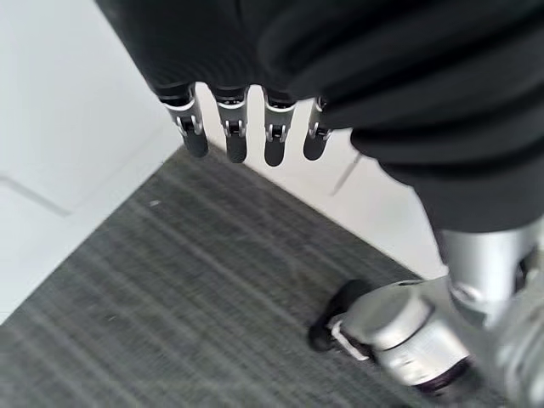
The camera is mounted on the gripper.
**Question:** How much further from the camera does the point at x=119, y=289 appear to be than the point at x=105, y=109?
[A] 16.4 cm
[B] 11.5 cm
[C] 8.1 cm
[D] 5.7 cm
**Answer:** B

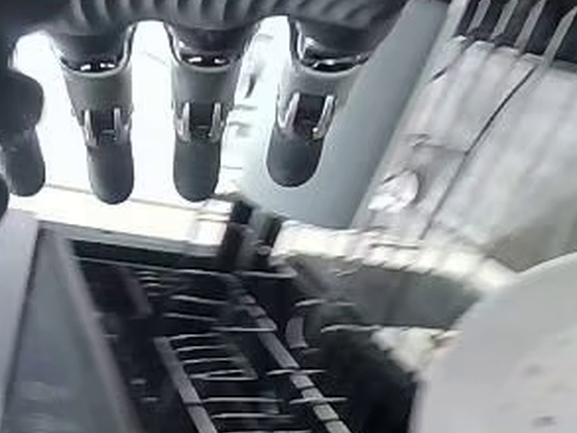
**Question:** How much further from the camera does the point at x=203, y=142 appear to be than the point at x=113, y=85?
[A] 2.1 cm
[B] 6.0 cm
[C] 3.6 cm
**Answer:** C

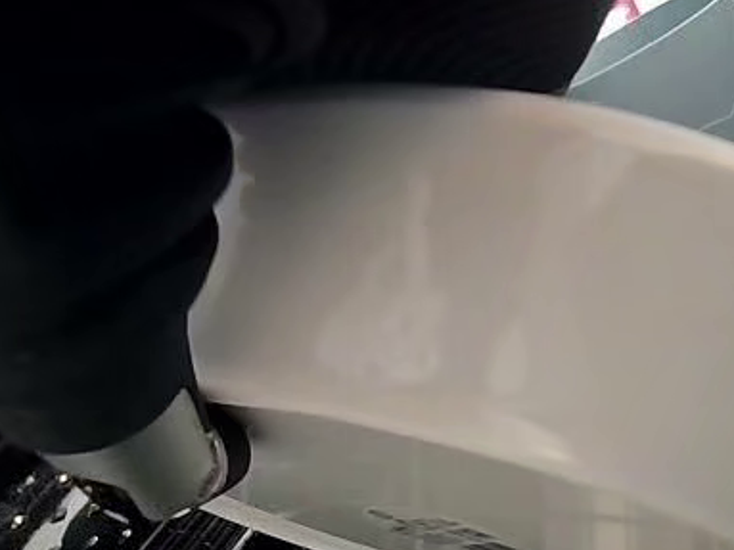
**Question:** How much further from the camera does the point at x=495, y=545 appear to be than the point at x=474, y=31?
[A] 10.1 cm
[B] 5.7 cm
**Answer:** A

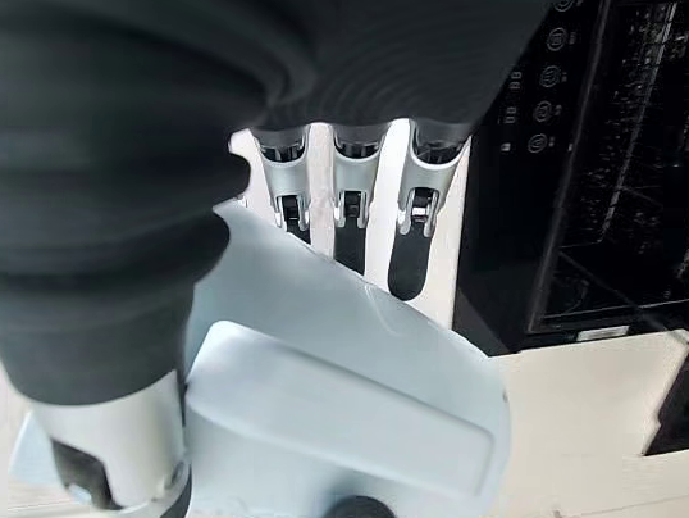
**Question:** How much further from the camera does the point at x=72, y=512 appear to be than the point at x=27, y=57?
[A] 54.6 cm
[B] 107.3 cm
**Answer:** A

